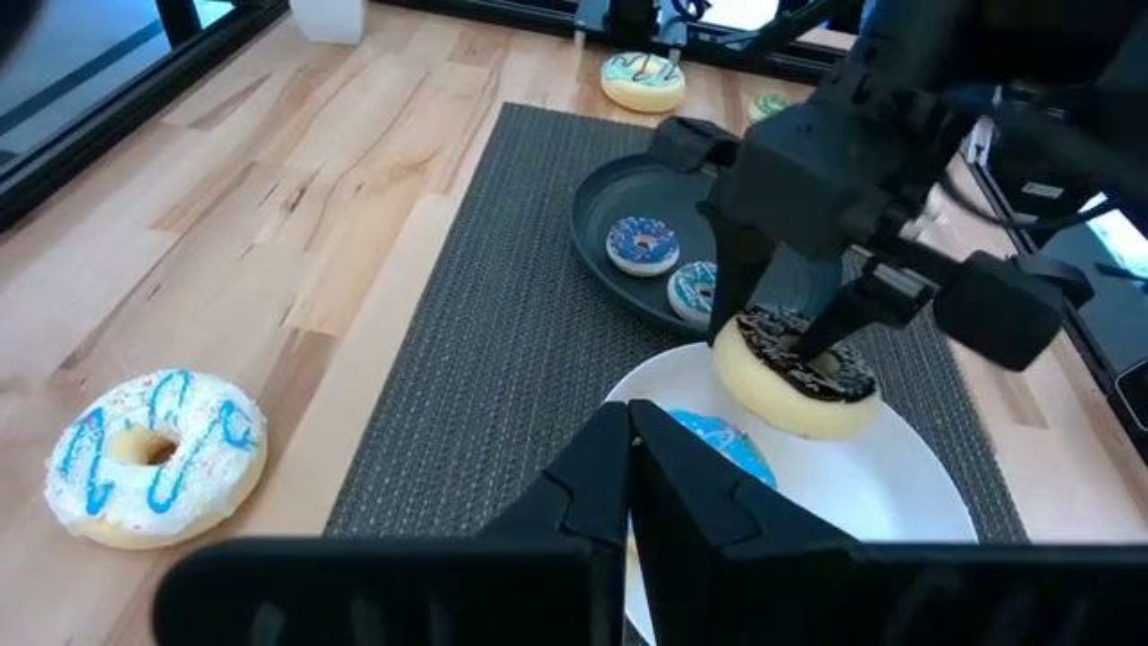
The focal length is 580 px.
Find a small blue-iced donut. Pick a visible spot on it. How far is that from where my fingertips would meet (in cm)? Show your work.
Where the fingertips would meet: pixel (631, 430), depth ≈ 11.0 cm
Small blue-iced donut: pixel (643, 250), depth ≈ 39.2 cm
Forward = object depth - fingertip depth = 39.2 - 11.0 = 28.2 cm
Right of the fingertips ≈ 3.4 cm
Down from the fingertips ≈ -7.2 cm
Straight-line distance = sqrt(forward^2 + right^2 + down^2) = sqrt(28.2^2 + 3.4^2 + (-7.2)^2) = 29.3 cm
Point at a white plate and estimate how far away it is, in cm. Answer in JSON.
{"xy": [870, 481], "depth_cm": 31.2}
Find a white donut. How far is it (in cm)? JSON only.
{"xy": [133, 503], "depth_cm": 23.3}
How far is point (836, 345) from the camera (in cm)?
28.6
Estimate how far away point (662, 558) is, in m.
0.079
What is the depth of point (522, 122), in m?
0.524
